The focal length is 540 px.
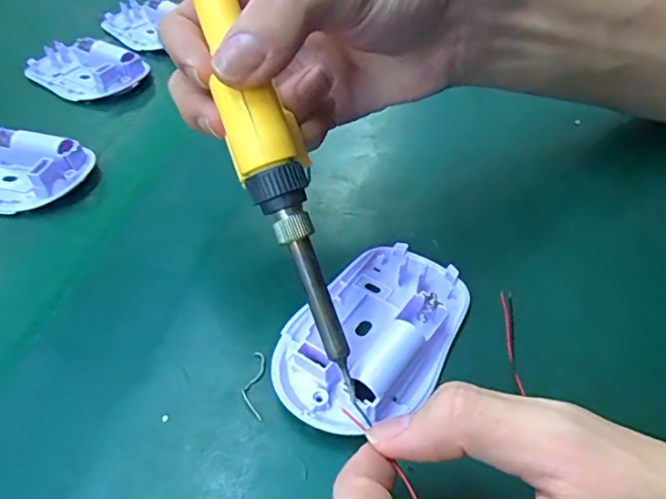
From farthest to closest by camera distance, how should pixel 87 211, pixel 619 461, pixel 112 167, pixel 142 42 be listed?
pixel 142 42
pixel 112 167
pixel 87 211
pixel 619 461

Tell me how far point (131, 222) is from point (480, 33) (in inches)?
7.51

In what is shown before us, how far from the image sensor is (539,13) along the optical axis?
0.775 ft

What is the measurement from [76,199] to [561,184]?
10.89 inches

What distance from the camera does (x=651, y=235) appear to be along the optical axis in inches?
11.33

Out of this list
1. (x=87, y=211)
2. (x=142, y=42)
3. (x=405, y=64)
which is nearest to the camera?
(x=405, y=64)

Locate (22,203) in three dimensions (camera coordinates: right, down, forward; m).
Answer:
(-0.166, -0.025, 0.286)

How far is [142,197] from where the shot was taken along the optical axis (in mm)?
295

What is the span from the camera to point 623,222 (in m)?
0.30

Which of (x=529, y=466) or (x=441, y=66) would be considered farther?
(x=441, y=66)

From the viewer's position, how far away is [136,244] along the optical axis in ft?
0.87

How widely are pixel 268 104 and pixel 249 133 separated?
0.037ft

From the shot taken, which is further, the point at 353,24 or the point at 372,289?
the point at 372,289

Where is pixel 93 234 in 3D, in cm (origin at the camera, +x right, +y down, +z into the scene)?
(-12.1, -0.8, 27.2)

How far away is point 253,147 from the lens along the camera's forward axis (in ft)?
0.57

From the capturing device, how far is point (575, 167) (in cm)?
32.2

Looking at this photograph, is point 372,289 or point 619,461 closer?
point 619,461

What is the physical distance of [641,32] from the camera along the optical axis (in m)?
0.26

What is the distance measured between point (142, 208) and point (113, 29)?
21.5 cm

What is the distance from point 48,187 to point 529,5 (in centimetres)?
25.3

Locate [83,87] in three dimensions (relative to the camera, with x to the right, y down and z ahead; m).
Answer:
(-0.172, -0.111, 0.369)

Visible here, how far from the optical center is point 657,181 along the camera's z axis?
0.991ft

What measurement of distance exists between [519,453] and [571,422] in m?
0.02
